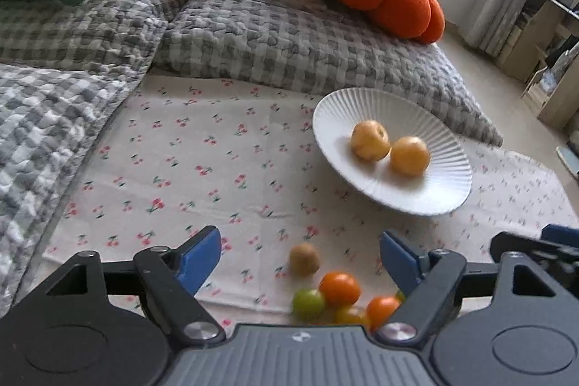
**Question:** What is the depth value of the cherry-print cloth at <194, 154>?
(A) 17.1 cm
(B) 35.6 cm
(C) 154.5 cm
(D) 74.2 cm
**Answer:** B

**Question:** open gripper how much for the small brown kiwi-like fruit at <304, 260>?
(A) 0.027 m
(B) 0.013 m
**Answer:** A

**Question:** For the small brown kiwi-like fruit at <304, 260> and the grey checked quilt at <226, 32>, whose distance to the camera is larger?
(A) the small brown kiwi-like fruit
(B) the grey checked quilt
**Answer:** B

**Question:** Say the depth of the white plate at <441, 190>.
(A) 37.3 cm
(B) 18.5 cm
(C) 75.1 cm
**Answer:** A

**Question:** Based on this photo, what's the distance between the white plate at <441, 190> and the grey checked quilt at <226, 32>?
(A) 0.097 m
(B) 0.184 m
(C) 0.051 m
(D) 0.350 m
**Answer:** D

